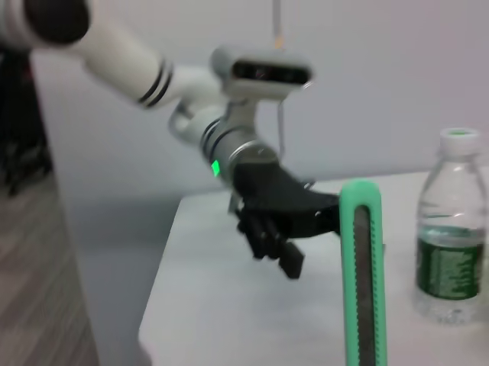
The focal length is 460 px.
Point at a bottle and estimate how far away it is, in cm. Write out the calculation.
Location: (451, 229)
Edges: (449, 323), (453, 128)
Span in pixels = √((453 − 449)² + (323 − 128)²) = 195 px
Actual span ≈ 18.2 cm
Distance from the camera = focal length × actual span / span in pixels = 460 × 18.2 / 195 = 42.9 cm
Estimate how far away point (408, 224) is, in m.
0.649
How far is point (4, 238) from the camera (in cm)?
265.2
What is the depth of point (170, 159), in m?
0.843
